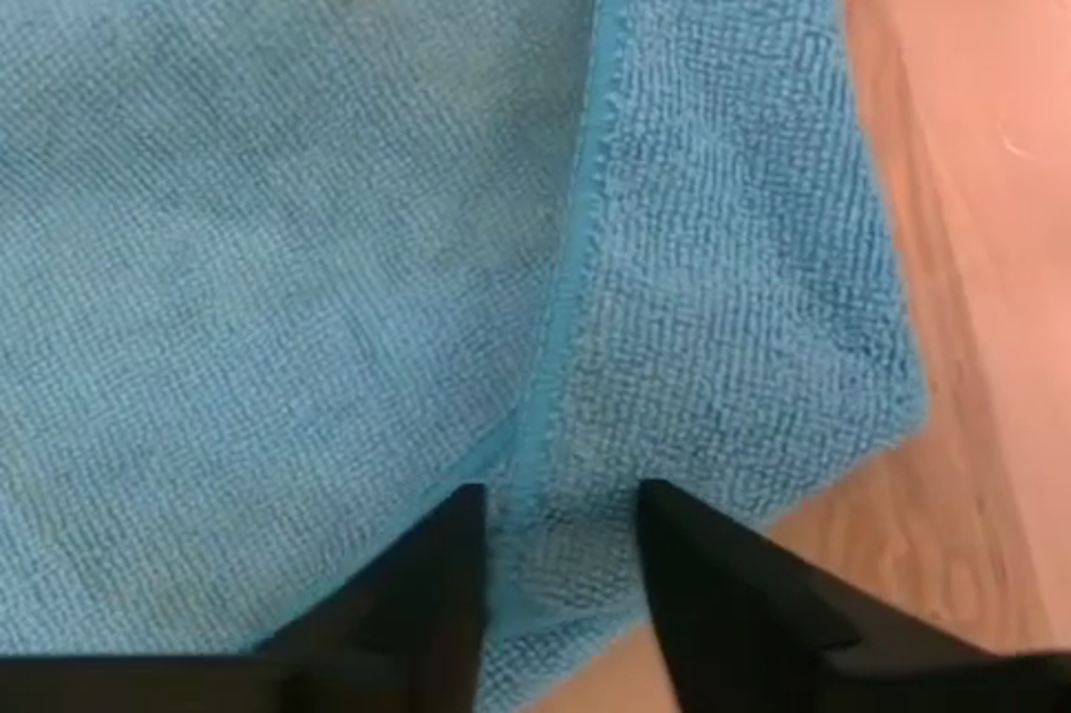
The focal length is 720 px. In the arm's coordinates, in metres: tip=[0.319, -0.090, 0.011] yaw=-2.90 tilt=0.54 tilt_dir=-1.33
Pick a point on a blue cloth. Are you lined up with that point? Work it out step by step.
Blue cloth: at (244, 270)
Spot straight below the gripper: (555, 513)
Gap right in the picture ≈ -0.056 m
Gap up in the picture ≈ 0.045 m
Picture right, in the arm's axes = (cos(yaw), sin(yaw)) = (cos(-2.90), sin(-2.90)) = (-0.971, -0.239)
Picture up, in the arm's axes = (-sin(yaw), cos(yaw)) = (0.239, -0.971)
Move = gap right × picture right + gap up × picture up = -0.056 × (-0.971, -0.239) + 0.045 × (0.239, -0.971) = (0.065, -0.030) m
New position = tip + move = (0.319, -0.090) + (0.065, -0.030) = (0.384, -0.120) m
Length of the move = √(0.065² + (-0.030)²) = 0.072 m
Lined up (within 0.02 m)? 0.072 ≥ 0.02, so no
